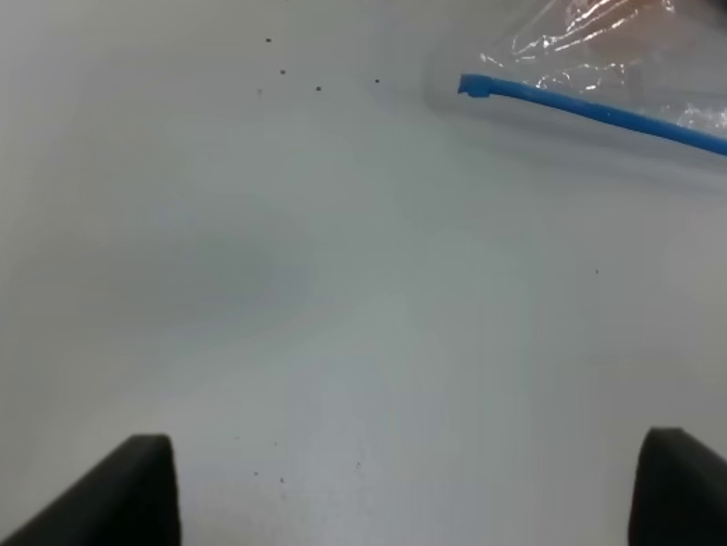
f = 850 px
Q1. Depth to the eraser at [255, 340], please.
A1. I don't see any eraser in this image.

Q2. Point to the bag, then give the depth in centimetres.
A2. [655, 59], 49.5 centimetres

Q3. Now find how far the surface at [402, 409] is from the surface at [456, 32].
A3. 24.9 centimetres

